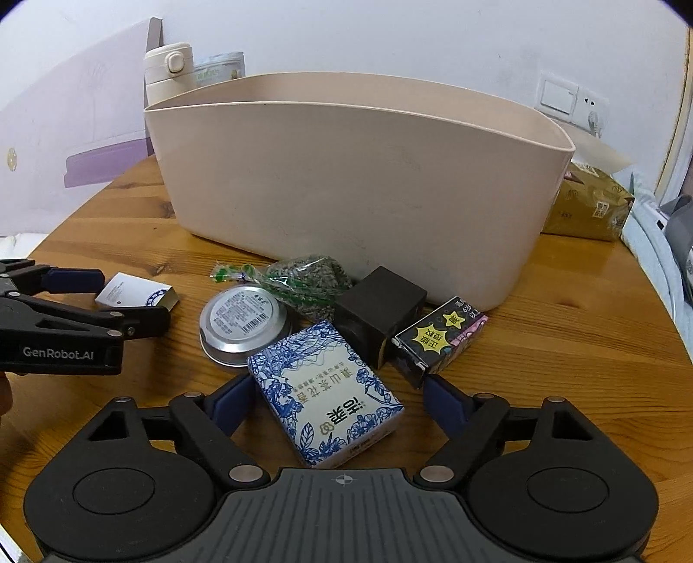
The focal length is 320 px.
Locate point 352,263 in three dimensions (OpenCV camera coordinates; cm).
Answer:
(0.6, -2.4, 18.8)

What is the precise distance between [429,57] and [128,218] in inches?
21.45

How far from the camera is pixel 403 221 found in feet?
0.503

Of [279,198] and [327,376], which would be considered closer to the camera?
[327,376]

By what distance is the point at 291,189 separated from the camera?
165mm

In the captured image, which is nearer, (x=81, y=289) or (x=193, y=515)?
(x=193, y=515)

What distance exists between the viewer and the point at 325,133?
0.132m

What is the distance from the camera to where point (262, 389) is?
137mm

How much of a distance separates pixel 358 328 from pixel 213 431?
0.305ft

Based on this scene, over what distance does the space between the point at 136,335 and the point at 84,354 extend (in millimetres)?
44

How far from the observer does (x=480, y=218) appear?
0.137m

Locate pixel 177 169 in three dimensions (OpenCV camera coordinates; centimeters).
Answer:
(-11.6, -9.5, 19.2)

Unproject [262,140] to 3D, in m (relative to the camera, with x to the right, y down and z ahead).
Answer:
(-0.041, -0.084, 0.147)

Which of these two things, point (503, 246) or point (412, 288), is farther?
point (412, 288)

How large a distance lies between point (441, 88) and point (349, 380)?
28.0cm

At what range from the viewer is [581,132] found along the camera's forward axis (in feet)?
1.482

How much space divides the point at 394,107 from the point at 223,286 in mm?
239

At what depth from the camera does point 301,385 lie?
0.136 meters

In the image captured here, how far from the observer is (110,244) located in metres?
0.255

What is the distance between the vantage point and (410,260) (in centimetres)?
17.0

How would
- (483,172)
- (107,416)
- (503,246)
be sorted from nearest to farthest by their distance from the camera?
(107,416)
(483,172)
(503,246)

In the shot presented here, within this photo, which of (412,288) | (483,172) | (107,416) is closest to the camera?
(107,416)

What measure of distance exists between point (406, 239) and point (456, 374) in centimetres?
7.8
